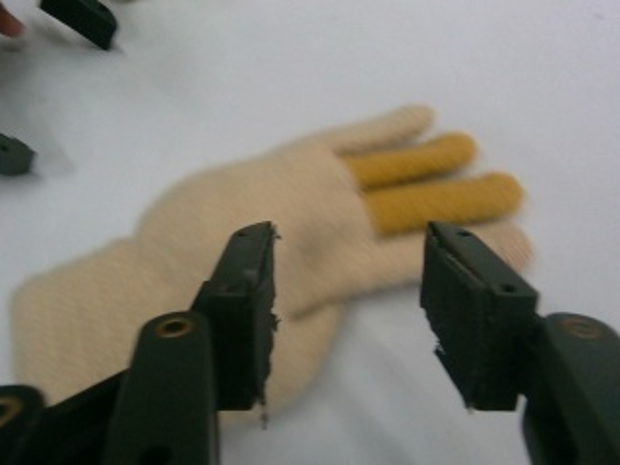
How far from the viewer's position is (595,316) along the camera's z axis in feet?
0.495

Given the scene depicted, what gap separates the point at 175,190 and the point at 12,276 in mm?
76

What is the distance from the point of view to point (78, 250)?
0.181 m

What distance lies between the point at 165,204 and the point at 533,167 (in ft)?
0.535

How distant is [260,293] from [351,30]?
211 mm

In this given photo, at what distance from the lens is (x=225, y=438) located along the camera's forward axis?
141 millimetres

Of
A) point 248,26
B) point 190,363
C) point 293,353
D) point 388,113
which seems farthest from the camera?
point 248,26

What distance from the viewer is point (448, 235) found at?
92 mm

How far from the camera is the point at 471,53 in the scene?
8.88 inches

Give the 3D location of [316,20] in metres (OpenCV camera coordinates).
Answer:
(0.004, -0.126, 0.248)

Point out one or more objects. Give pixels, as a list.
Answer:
- glove [223,233]

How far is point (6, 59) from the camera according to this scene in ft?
0.810

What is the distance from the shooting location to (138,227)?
0.183 meters

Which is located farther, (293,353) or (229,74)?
(229,74)

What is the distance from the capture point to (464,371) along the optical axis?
0.257 ft

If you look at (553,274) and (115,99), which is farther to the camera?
(115,99)

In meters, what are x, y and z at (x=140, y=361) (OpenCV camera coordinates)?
(-0.024, 0.019, 0.061)

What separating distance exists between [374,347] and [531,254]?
2.87 inches
